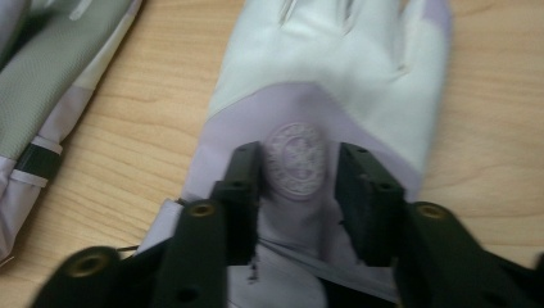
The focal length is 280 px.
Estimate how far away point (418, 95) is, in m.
0.102
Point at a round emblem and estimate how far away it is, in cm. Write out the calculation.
Position in the image: (295, 144)
Edges: (295, 123), (295, 198)
Size in pixels = 198 - 123 = 75 px
Actual size ≈ 2.5 cm
Depth = focal length * actual size / size in pixels = 280 * 2.5 / 75 = 9.3 cm
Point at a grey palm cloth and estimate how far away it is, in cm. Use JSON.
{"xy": [57, 55], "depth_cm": 17.0}
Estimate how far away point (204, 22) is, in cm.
19.6
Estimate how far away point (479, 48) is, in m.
0.154
